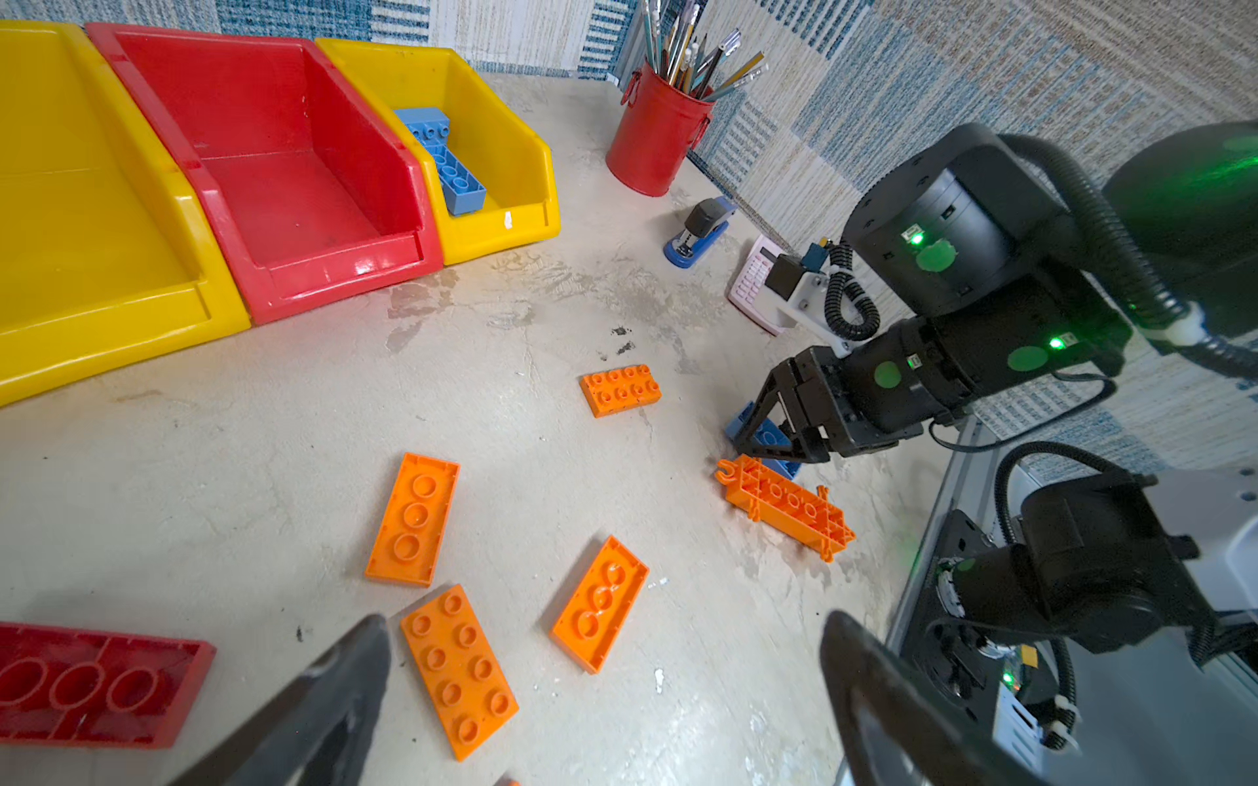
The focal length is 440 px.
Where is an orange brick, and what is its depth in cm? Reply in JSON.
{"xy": [413, 528], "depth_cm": 23.6}
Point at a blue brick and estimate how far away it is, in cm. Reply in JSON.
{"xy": [770, 437], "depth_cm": 36.6}
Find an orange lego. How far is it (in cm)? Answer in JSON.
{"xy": [474, 699], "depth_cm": 20.8}
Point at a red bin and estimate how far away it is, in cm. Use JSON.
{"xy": [666, 118], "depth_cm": 49.4}
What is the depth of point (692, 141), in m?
0.524
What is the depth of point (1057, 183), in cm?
19.2
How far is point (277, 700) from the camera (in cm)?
6.7
